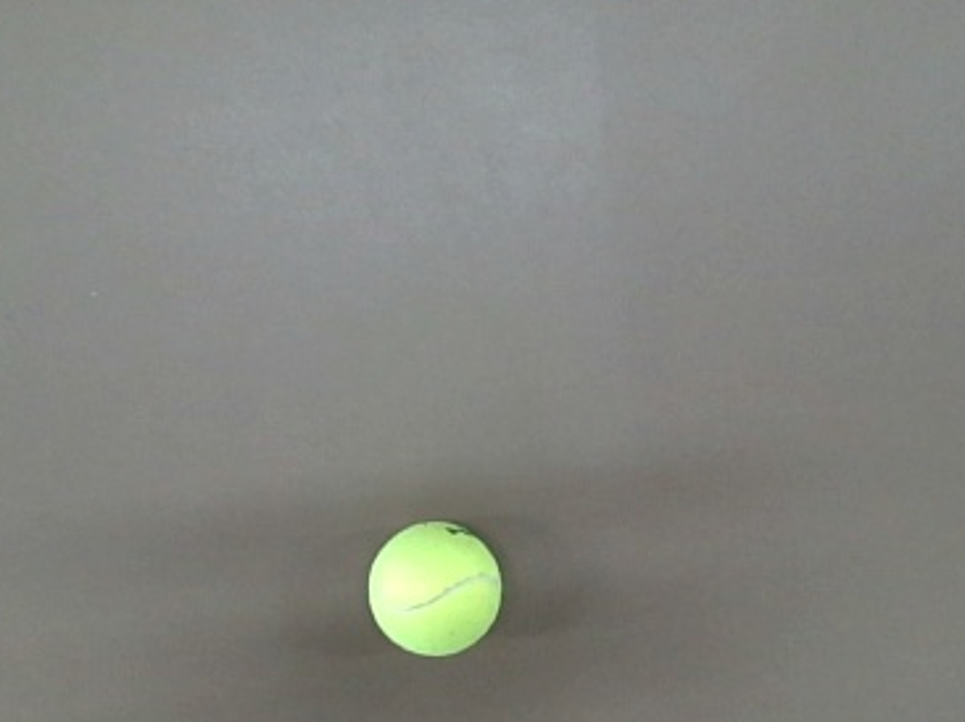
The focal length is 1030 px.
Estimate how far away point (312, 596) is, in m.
0.568
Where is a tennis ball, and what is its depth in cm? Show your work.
Position in the image: (433, 573)
Edges: (435, 523), (435, 654)
Span in the image = 654 - 523 = 131 px
True span: about 6.8 cm
Distance from the camera = focal length * true span / span in the image = 1030 * 6.8 / 131 = 53.5 cm
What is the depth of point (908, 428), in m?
0.554
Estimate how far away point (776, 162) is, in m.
0.535
